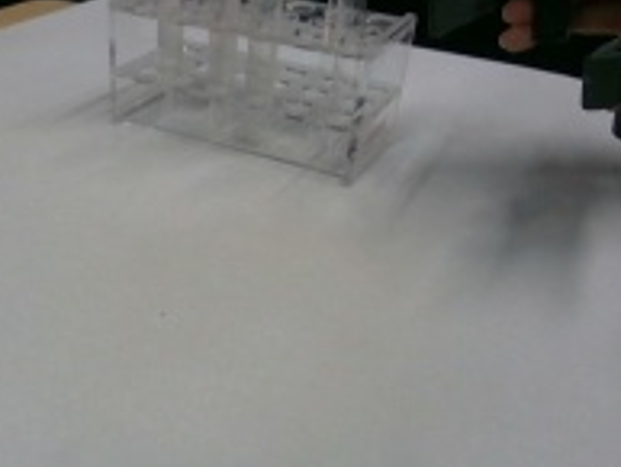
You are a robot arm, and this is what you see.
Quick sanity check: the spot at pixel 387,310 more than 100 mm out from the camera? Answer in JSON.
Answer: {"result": true}
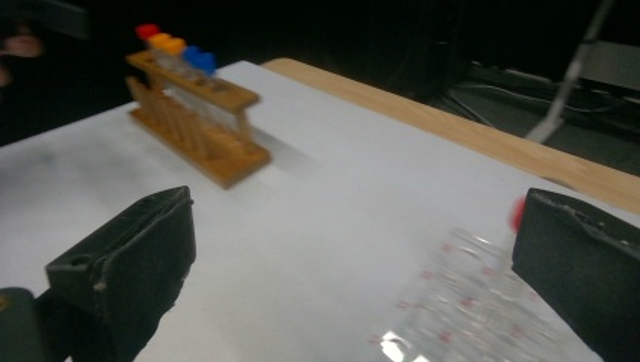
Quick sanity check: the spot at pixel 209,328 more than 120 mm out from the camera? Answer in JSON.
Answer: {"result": true}
